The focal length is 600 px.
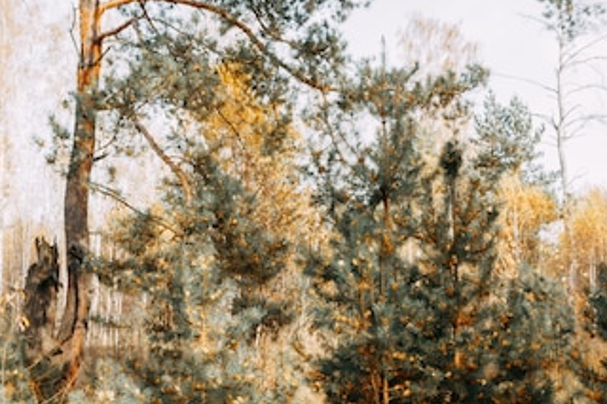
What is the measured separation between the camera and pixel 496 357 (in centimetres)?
556

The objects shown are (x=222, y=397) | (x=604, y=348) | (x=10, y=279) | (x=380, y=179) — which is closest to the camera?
(x=222, y=397)

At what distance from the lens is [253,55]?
805 centimetres

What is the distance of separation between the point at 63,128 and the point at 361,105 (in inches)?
142

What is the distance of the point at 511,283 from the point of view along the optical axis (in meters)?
6.42

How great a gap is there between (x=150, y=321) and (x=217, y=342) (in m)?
1.01

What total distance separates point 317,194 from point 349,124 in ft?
4.26

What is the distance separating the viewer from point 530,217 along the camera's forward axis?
2012 cm

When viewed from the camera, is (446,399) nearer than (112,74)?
Yes

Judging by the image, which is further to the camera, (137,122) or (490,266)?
(137,122)

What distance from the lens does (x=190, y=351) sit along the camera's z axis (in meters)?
5.25

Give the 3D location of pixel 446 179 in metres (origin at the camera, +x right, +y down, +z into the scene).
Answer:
(1.43, -0.22, 6.13)

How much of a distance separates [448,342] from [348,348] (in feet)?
3.19

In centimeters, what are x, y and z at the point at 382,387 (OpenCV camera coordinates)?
(79, 190, 602)

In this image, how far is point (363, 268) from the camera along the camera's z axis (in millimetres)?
5840

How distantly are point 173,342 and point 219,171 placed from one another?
214 centimetres

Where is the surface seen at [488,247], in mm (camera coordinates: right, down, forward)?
(1849, 470, 6112)

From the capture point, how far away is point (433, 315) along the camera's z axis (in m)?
5.86

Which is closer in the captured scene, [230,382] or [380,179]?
[230,382]

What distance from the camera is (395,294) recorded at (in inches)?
231

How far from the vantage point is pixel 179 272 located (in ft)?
17.8

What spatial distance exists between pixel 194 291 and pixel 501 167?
11.5 feet

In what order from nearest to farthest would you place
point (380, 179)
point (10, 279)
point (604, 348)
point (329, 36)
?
point (380, 179), point (329, 36), point (604, 348), point (10, 279)
